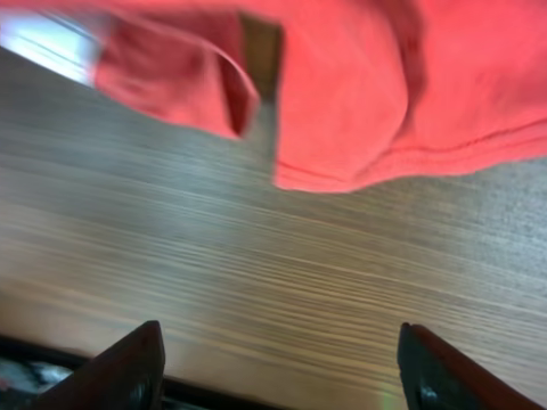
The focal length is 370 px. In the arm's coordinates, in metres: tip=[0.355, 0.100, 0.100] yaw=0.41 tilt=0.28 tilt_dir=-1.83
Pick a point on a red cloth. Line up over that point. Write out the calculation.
Red cloth: pixel (438, 87)
Going straight down, the gripper lands at: (328, 150)
Error right in the picture ≈ 0.042 m
Error up in the picture ≈ 0.035 m
Picture right, in the arm's axes = (cos(yaw), sin(yaw)) = (cos(0.41), sin(0.41)) = (0.917, 0.399)
Picture up, in the arm's axes = (-sin(yaw), cos(yaw)) = (-0.399, 0.917)
Move = error right × picture right + error up × picture up = 0.042 × (0.917, 0.399) + 0.035 × (-0.399, 0.917) = (0.025, 0.049) m
Goal = tip + move = (0.355, 0.100) + (0.025, 0.049) = (0.380, 0.149) m
Length of the move = √(0.025² + 0.049²) = 0.055 m
Lined up before moving (within 0.02 m)? 0.055 ≥ 0.02, so no
